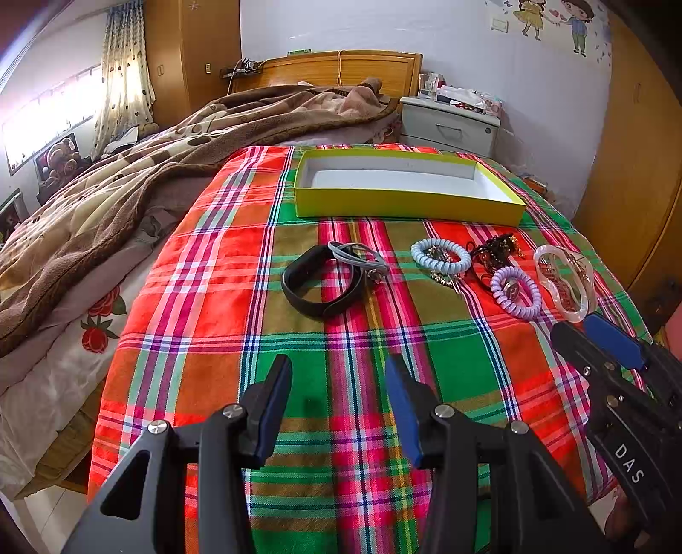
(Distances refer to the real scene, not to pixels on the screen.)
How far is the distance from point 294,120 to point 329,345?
0.705m

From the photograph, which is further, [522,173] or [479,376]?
[522,173]

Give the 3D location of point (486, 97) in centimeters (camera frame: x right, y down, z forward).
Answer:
(70.8, -92.7, 83.0)

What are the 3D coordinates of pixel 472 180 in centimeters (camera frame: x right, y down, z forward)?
(22.4, -18.7, 36.5)

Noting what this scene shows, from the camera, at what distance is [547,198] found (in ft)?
3.115

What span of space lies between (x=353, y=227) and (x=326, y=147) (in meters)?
0.297

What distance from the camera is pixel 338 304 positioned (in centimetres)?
17.6

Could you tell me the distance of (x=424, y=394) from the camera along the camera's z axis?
3.44 inches

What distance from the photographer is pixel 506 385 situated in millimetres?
137

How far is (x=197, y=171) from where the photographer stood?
17.22 inches

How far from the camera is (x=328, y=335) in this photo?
0.550ft

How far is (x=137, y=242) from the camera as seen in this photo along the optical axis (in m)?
0.363

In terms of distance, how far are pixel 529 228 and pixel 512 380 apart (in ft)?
0.784

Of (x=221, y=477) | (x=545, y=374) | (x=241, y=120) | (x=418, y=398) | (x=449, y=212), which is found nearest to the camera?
(x=221, y=477)

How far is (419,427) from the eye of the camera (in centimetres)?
7.2

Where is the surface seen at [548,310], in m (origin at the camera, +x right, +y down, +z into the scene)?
(0.192, 0.016, 0.181)

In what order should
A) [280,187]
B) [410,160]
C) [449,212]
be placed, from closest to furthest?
[449,212], [280,187], [410,160]

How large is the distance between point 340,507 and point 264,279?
16.8cm

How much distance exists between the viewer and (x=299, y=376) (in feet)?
0.480

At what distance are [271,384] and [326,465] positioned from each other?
0.058 metres

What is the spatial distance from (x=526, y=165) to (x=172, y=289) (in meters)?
1.441

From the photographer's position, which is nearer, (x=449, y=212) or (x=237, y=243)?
(x=237, y=243)

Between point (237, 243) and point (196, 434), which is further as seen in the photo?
point (237, 243)
